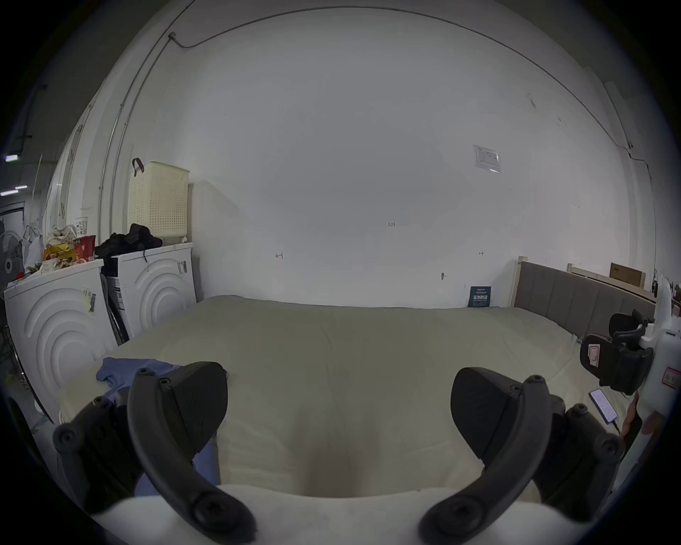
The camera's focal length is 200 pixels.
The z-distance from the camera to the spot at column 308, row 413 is 384 millimetres.
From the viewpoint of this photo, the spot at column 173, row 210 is 922 millimetres away.
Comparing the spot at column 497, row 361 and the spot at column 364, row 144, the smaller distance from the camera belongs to the spot at column 497, row 361.
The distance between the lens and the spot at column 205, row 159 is 1060 millimetres.
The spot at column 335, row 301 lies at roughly 1178 millimetres from the camera.
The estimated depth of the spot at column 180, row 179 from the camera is 924 millimetres.
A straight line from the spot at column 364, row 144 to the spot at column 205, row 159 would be 1097 millimetres long.
